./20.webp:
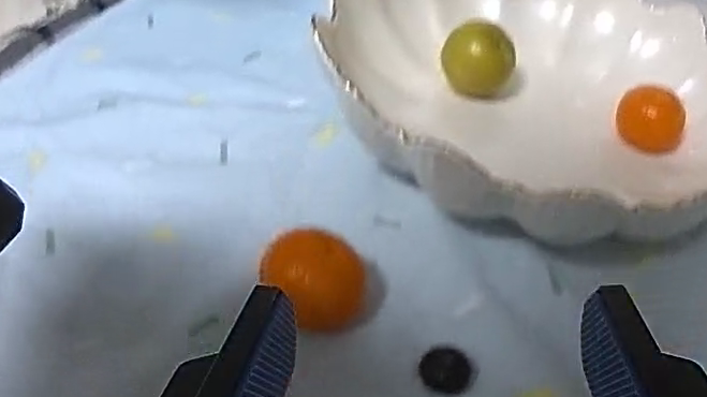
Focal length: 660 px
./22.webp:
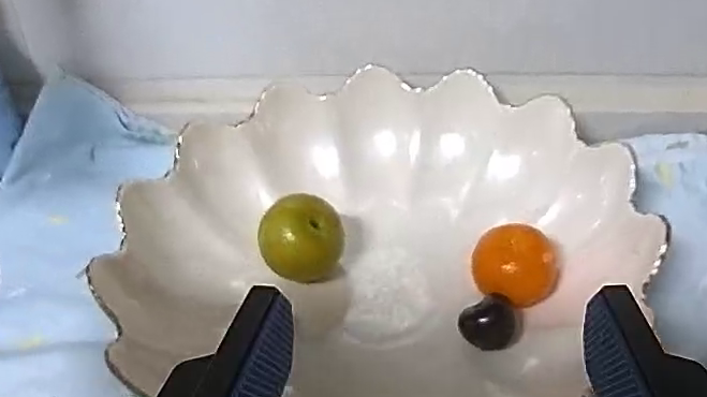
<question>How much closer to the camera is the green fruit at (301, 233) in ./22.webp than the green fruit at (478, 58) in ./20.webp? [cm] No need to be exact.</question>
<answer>7 centimeters</answer>
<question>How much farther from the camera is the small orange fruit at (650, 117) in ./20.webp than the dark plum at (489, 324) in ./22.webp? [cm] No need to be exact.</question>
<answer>9 centimeters</answer>
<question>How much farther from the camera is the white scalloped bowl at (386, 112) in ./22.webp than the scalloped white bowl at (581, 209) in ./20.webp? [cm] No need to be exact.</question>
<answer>15 centimeters</answer>
